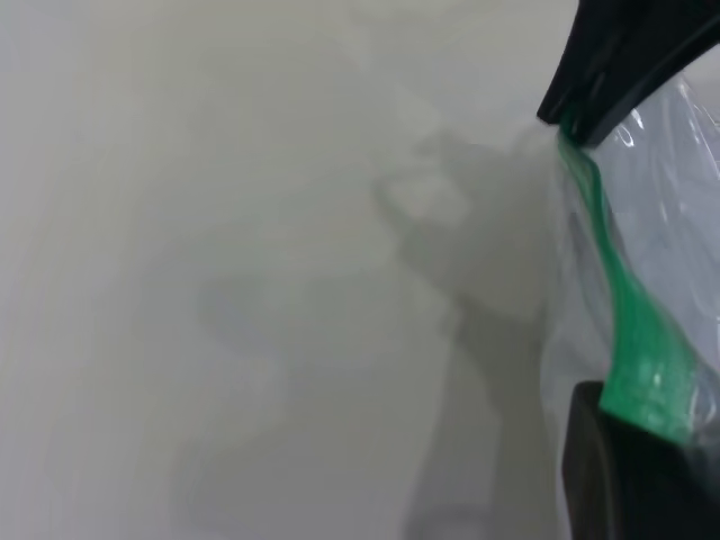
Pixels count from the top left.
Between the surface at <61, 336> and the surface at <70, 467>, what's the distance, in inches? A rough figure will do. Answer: 2
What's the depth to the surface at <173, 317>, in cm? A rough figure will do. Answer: 29
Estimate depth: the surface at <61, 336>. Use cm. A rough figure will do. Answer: 28
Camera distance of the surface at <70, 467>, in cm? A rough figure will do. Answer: 24
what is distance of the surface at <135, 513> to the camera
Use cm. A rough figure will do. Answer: 24
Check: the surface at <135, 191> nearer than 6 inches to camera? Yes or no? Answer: no
